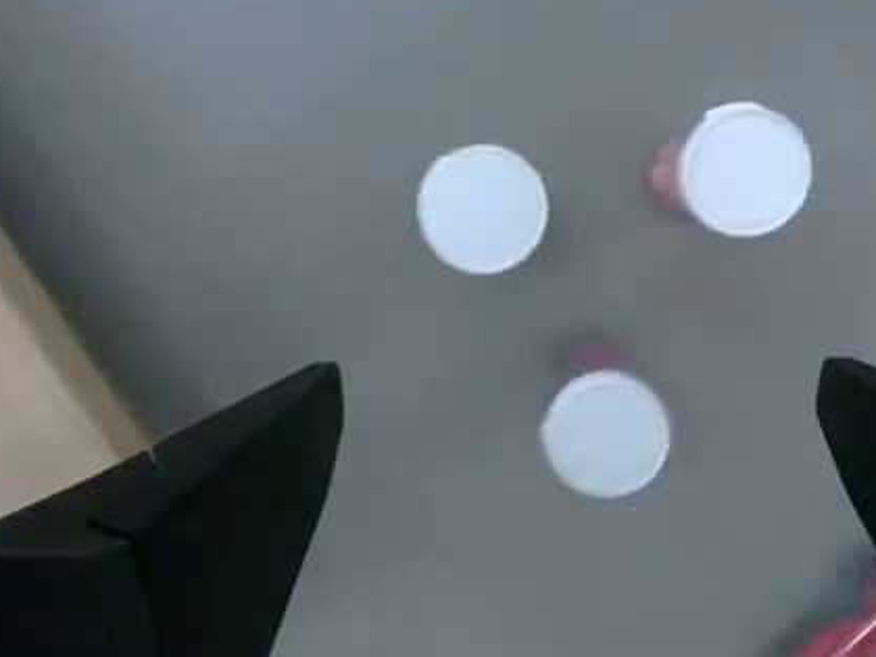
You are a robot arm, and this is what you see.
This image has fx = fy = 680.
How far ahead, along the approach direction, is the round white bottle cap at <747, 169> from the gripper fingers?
1.6 in
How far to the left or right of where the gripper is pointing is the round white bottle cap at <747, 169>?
1.3 in right
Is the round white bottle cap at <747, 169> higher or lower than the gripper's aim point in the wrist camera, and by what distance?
1.2 in up
